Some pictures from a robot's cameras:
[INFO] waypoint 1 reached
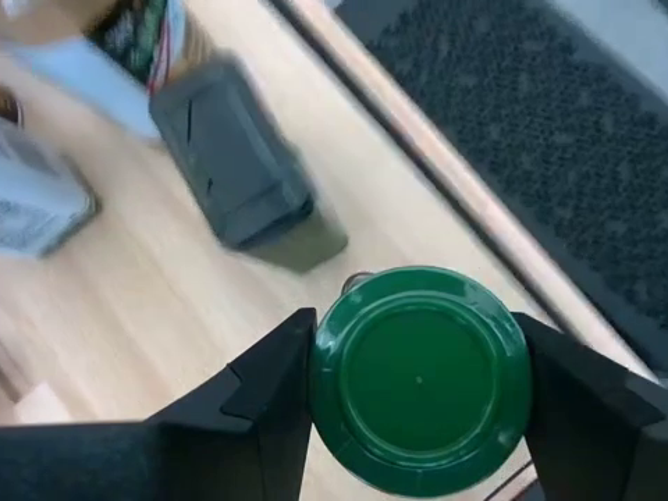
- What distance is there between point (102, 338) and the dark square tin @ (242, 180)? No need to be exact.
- About 13 centimetres apart.
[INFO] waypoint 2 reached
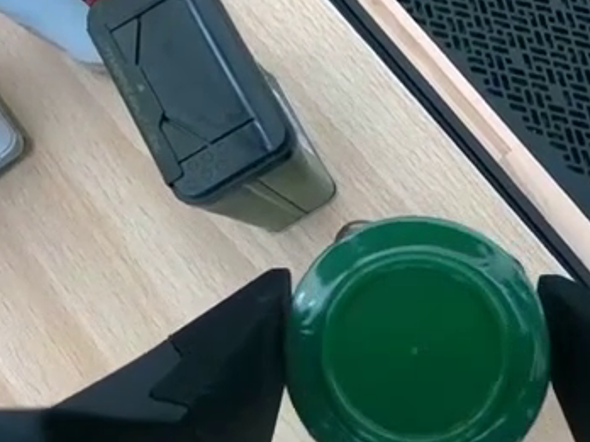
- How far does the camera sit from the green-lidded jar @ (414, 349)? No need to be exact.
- Maybe 9 centimetres.
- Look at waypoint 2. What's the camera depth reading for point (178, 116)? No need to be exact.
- It's 13 centimetres away.
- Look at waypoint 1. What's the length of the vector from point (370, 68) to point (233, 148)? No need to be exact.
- They're about 28 centimetres apart.
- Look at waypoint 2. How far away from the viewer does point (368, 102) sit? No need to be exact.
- It's 20 centimetres away.
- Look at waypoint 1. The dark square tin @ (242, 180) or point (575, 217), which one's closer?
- The dark square tin @ (242, 180), I think.
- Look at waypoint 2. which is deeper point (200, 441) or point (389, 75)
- I'd go with point (389, 75).
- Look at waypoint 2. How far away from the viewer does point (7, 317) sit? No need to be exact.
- I'd say 22 centimetres.
